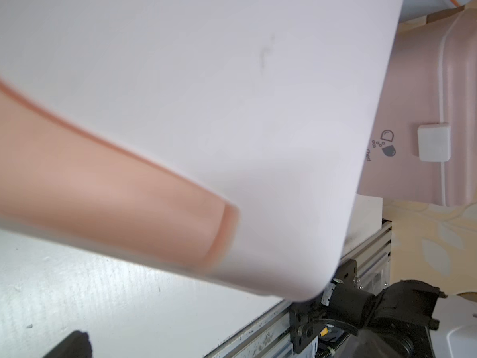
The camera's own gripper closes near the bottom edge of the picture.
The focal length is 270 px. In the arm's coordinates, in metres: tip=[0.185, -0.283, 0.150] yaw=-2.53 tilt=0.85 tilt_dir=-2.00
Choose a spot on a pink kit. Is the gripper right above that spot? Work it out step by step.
Pink kit: pixel (430, 100)
Going straight down, the gripper lands at: (92, 257)
Error right in the picture ≈ 0.336 m
Error up in the picture ≈ 0.136 m
Picture right, in the arm's axes = (cos(yaw), sin(yaw)) = (cos(-2.53), sin(-2.53)) = (-0.819, -0.574)
Picture up, in the arm's axes = (-sin(yaw), cos(yaw)) = (0.574, -0.819)
Move = error right × picture right + error up × picture up = 0.336 × (-0.819, -0.574) + 0.136 × (0.574, -0.819) = (-0.197, -0.304) m
Target = tip + move = (0.185, -0.283) + (-0.197, -0.304) = (-0.012, -0.587) m
Distance to move = √((-0.197)² + (-0.304)²) = 0.362 m
Lined up (within 0.02 m)? 0.362 ≥ 0.02, so no
